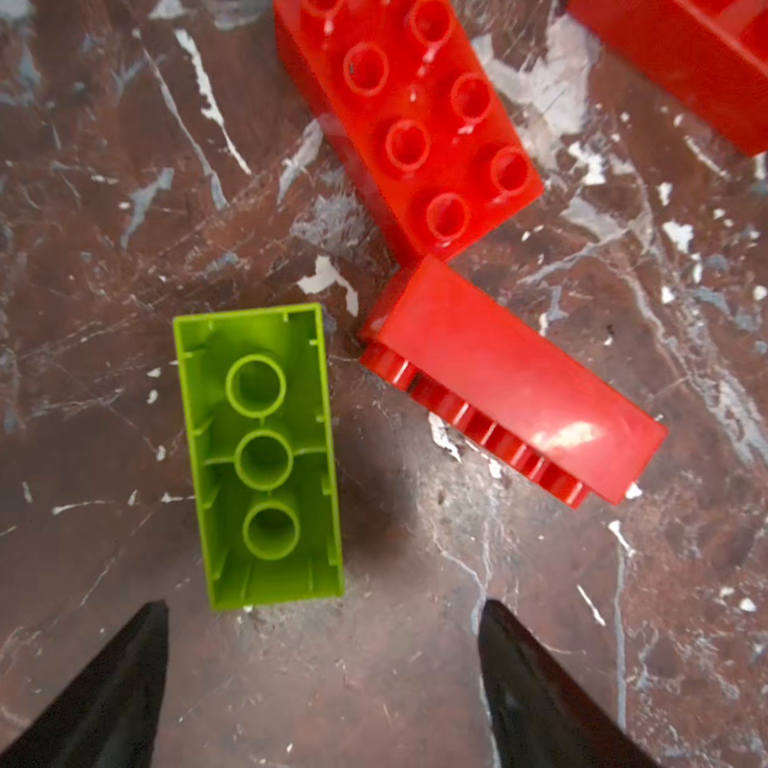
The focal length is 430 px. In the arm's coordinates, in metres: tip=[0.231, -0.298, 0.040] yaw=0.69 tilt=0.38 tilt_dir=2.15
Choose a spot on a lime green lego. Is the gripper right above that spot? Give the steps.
Lime green lego: pixel (255, 388)
Spot straight below the gripper: (317, 612)
Error right in the image ≈ -0.015 m
Error up in the image ≈ 0.048 m
Image right, in the arm's axes = (cos(yaw), sin(yaw)) = (cos(0.69), sin(0.69)) = (0.771, 0.637)
Image up, in the arm's axes = (-sin(yaw), cos(yaw)) = (-0.637, 0.771)
Move = error right * image right + error up * image up = -0.015 * (0.771, 0.637) + 0.048 * (-0.637, 0.771) = (-0.042, 0.027) m
Goal = tip + move = (0.231, -0.298) + (-0.042, 0.027) = (0.189, -0.271) m
Distance to move = sqrt((-0.042)^2 + 0.027^2) = 0.050 m
Lined up (within 0.02 m)? 0.050 >= 0.02, so no
